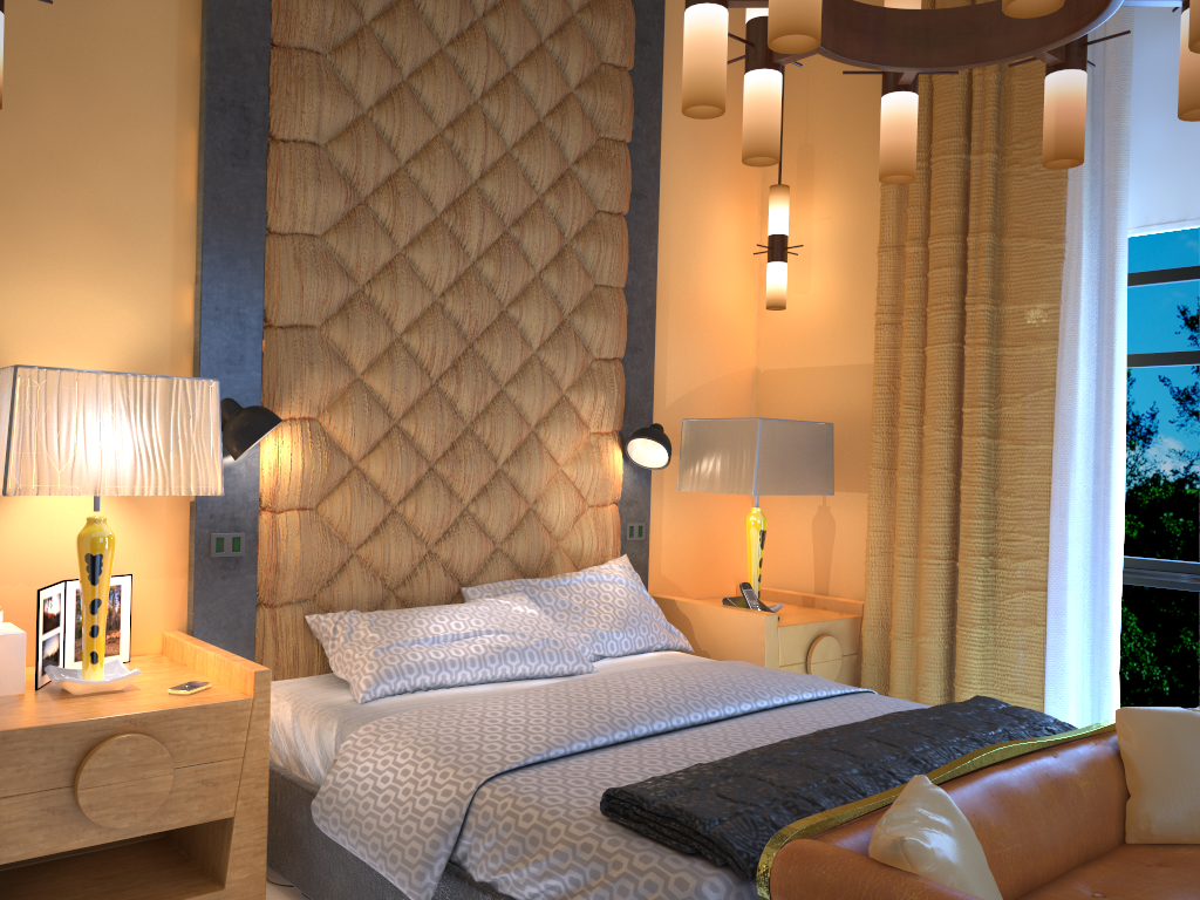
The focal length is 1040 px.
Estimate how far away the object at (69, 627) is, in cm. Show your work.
Edges: (42, 587), (42, 687)
True span: about 27.1 cm
Span in pixels = 687 - 587 = 100 px
Distance from the camera = focal length * true span / span in pixels = 1040 * 27.1 / 100 = 281.8 cm
